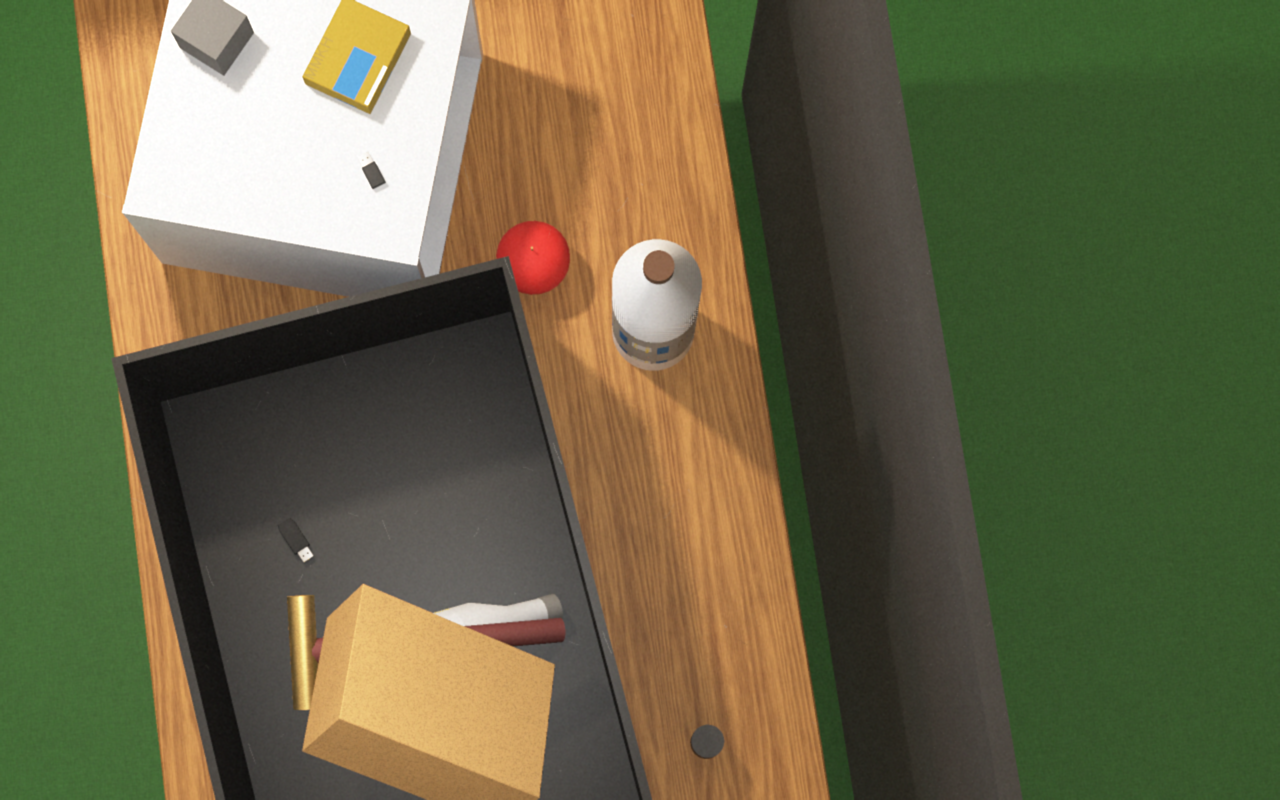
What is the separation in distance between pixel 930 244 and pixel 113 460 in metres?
1.20

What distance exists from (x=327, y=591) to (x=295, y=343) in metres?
0.27

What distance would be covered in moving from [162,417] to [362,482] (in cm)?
22.1

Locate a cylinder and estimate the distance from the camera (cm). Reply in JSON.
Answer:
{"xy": [707, 741], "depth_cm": 260.4}

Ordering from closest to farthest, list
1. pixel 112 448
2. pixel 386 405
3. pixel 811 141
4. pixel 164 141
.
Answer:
pixel 164 141
pixel 386 405
pixel 811 141
pixel 112 448

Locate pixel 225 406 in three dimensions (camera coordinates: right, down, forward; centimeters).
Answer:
(-43.9, 0.7, 269.7)

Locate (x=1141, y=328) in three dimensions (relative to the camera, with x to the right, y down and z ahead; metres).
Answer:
(0.713, -0.102, 3.621)

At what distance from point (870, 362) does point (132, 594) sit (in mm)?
1330

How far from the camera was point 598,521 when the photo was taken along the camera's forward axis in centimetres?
268.4

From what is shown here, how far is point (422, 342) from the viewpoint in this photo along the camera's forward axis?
2711 mm

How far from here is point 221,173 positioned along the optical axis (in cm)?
251.4

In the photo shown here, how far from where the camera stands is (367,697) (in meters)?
2.35

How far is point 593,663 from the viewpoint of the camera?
8.712 ft

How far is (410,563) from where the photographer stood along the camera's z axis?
8.763ft

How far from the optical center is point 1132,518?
3574 mm

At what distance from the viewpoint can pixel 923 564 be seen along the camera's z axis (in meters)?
2.48

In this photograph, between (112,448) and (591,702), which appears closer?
(591,702)

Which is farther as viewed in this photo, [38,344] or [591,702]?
[38,344]

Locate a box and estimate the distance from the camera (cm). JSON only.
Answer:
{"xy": [428, 703], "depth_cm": 238.2}
